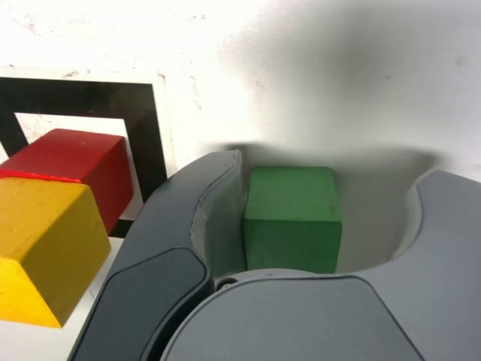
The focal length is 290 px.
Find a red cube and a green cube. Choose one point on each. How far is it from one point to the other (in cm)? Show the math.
Red cube: pixel (74, 161), depth ≈ 13.1 cm
Green cube: pixel (291, 217), depth ≈ 11.7 cm
Offset in the image plane ≈ 9.8 cm
Depth offset = 13.1 − 11.7 = 1.4 cm
Straight-line distance = √(offset in the image plane² + depth offset²) = √(9.8² + 1.4²) = 9.9 cm
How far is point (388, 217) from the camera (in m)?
0.158
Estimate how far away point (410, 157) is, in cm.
13.7
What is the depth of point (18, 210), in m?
0.107
